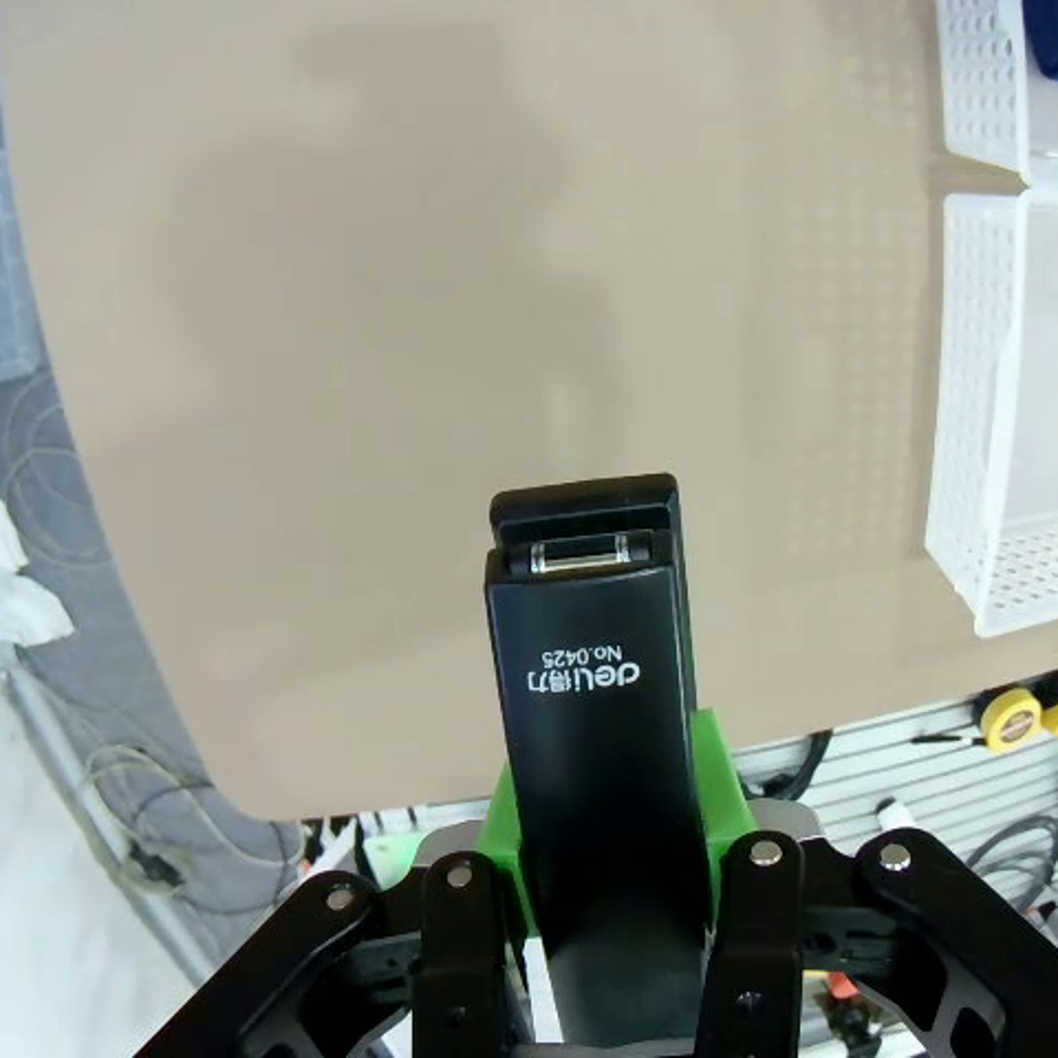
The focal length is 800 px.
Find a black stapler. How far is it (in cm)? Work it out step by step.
Pixel: (596, 763)
Endpoints: (507, 774), (695, 753)
Apparent size = √((695 − 507)² + (774 − 753)²) = 189 px
True size ≈ 2.7 cm
Depth = focal length × true size / apparent size = 800 × 2.7 / 189 = 11.4 cm
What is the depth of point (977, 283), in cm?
31.2
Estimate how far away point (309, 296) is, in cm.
31.9
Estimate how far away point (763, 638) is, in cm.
43.2
